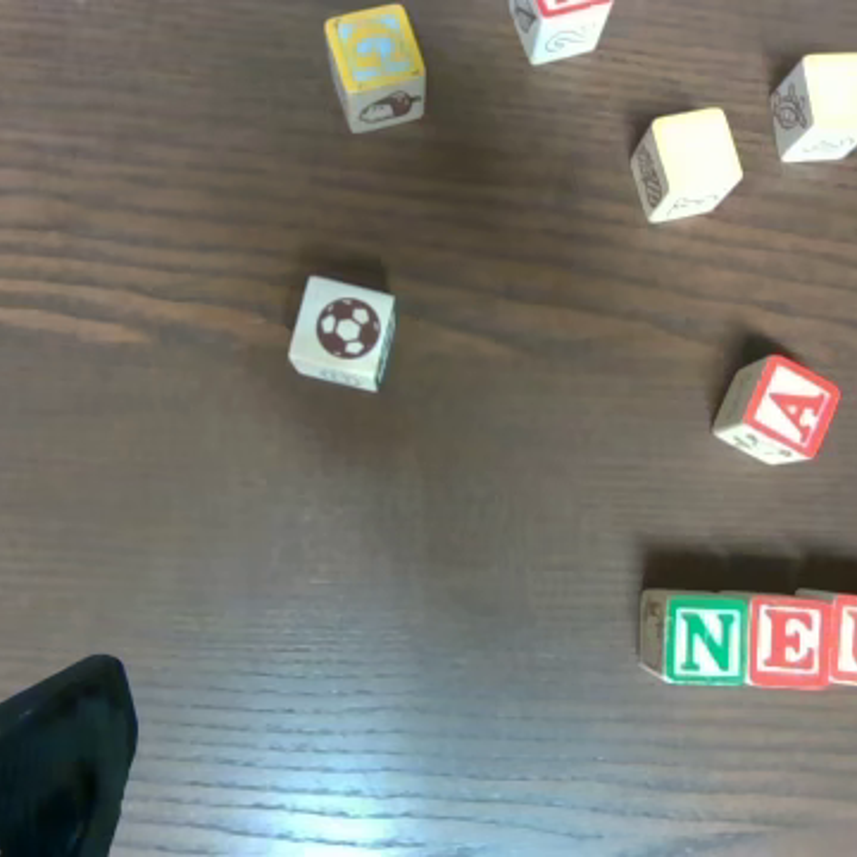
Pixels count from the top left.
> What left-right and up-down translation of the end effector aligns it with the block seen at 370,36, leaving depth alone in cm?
Left 4.7 cm / up 7.7 cm.
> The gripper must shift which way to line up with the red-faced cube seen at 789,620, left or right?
Right.
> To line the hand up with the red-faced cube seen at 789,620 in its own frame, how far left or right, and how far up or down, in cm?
Right 10.2 cm / down 10.7 cm.
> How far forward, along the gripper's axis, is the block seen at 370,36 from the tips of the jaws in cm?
~24.0 cm.
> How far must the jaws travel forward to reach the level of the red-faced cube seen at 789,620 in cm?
~14.3 cm.
